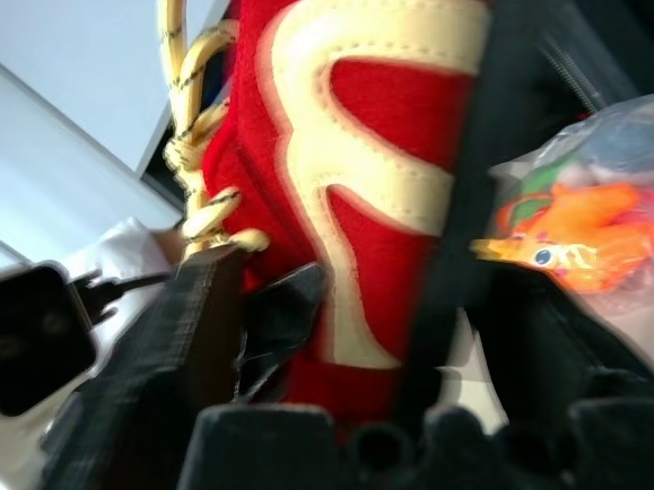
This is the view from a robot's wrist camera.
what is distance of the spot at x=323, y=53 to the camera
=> Close to 7.6 cm.
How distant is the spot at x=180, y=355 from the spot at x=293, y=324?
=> Just about 3.8 cm.
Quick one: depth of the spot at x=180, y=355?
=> Maybe 6.4 cm.
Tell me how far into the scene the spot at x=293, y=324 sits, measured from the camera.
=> I'd estimate 9.9 cm.
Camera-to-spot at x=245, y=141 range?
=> 9.5 cm, roughly.
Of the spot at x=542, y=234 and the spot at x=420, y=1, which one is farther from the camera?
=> The spot at x=542, y=234, it's more distant.
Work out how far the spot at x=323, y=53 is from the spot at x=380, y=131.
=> approx 1.7 cm
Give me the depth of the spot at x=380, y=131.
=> I'd say 7.4 cm.
